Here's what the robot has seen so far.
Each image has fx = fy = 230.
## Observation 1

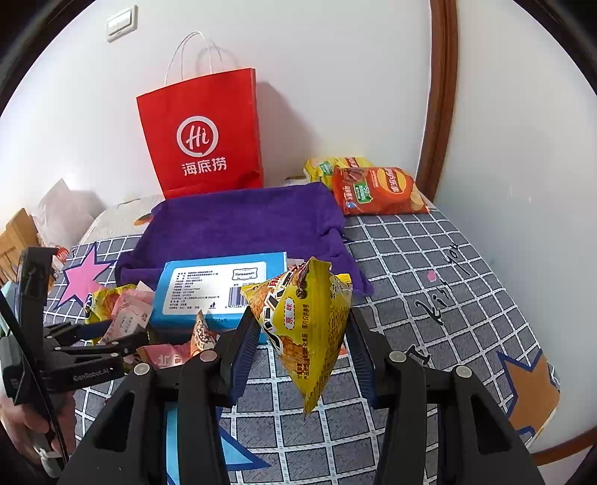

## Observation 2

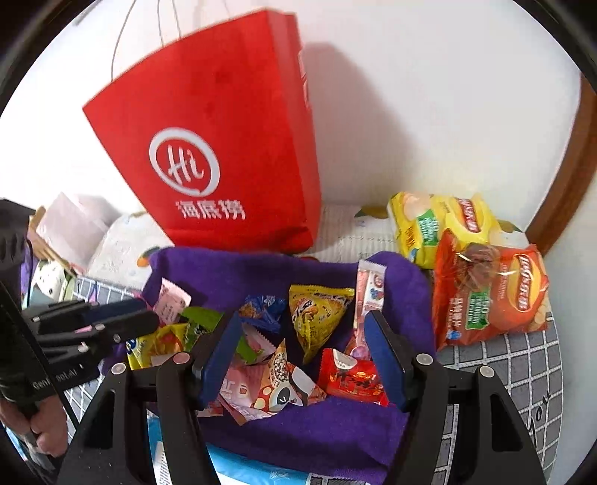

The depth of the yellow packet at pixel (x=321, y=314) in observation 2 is 19.2cm.
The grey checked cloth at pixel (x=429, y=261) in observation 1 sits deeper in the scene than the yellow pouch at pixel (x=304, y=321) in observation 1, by 24.4cm.
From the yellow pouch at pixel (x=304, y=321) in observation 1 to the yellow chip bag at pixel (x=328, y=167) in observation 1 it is 43.3cm.
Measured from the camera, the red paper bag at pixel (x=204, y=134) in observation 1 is 35.4cm away.
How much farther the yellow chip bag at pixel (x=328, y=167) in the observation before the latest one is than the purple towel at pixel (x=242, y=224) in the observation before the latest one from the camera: 6.5cm.
